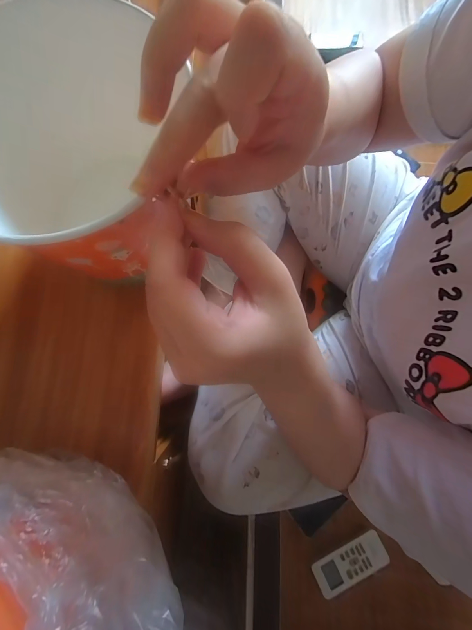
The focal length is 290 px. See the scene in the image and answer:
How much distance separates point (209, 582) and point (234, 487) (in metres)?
0.517

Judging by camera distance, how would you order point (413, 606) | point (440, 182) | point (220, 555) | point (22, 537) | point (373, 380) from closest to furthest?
point (22, 537), point (440, 182), point (373, 380), point (413, 606), point (220, 555)

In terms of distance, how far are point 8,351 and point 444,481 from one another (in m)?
0.374

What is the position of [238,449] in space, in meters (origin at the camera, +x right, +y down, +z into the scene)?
(0.001, 0.162, 0.362)

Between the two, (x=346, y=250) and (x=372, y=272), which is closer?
(x=372, y=272)

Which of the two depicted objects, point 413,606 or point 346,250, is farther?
point 413,606

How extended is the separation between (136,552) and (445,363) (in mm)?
274

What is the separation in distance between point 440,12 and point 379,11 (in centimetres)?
85.8

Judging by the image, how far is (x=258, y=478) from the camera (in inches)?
14.17

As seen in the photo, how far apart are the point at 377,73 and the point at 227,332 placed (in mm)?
318

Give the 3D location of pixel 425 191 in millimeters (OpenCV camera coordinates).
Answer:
(194, -129, 310)

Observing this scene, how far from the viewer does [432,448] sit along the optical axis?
25.9 cm

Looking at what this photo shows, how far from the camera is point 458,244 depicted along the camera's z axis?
10.48 inches

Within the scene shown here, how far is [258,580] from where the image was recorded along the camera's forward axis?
27.42 inches

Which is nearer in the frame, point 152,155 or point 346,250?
point 152,155

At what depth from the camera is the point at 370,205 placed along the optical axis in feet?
1.555

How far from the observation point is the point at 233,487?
1.181 feet

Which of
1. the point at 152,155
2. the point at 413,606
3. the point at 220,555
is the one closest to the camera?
the point at 152,155

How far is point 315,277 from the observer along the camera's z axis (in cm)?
61.8

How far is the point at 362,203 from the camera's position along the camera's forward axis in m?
0.472

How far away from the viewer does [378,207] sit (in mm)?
476

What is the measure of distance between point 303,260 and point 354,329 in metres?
0.194

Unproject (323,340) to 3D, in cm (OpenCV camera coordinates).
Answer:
(14.1, 3.9, 49.0)
